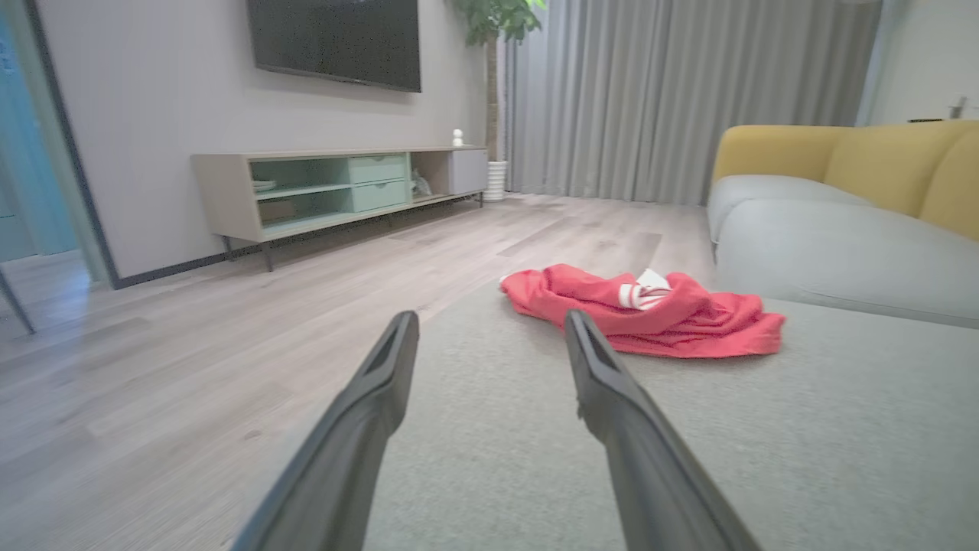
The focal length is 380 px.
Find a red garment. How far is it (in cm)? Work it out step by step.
Location: (701, 324)
Opposite edges: (512, 303), (783, 322)
Span in the image = √((783 - 512)² + (322 - 303)²) = 272 px
True span ≈ 26.0 cm
Distance = focal length · true span / span in the image = 380 · 26.0 / 272 = 36.3 cm
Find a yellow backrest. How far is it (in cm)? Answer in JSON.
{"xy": [885, 159], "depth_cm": 152.2}
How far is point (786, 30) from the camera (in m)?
2.737
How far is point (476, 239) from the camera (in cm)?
223.8
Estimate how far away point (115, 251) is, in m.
1.456
